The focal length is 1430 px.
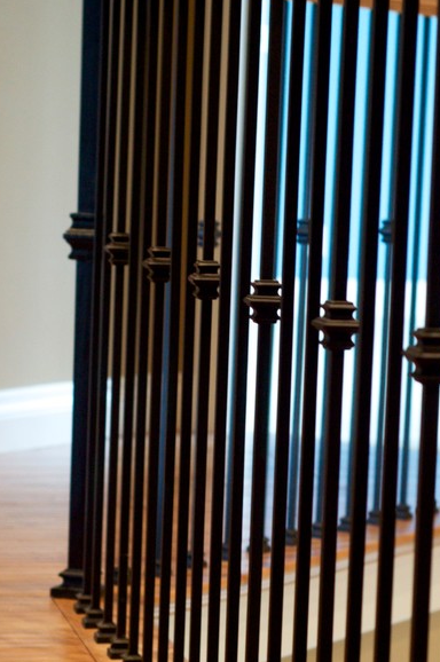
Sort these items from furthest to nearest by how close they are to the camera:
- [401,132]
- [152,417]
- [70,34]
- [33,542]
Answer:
1. [70,34]
2. [33,542]
3. [152,417]
4. [401,132]

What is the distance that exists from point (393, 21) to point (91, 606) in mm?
1931

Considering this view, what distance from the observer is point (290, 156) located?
1.64 metres

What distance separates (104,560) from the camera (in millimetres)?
2732

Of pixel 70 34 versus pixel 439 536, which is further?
pixel 70 34

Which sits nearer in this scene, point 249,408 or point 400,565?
point 400,565

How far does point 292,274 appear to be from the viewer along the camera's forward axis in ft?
5.37

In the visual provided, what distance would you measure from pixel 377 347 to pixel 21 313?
1.03 meters

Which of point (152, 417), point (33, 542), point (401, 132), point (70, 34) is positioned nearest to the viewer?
point (401, 132)

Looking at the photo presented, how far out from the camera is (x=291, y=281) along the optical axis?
1.63 meters

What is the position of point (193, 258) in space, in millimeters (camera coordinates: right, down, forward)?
(-39, -106, 2089)

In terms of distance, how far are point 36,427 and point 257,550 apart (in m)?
2.44

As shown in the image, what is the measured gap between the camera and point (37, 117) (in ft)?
13.5

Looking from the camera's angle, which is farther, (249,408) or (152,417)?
(249,408)

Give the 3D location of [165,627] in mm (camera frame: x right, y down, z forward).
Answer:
(-81, 441, 2112)

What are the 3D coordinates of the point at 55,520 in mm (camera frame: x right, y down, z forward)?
(-383, 442, 3322)

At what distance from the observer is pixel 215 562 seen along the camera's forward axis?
1827 mm

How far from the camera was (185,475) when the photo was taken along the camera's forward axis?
2015 millimetres

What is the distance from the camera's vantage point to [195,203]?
2029 mm

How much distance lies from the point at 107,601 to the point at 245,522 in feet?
3.18

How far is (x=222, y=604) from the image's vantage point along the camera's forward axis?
2916 millimetres

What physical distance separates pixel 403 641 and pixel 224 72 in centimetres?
188

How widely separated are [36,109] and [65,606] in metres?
1.90
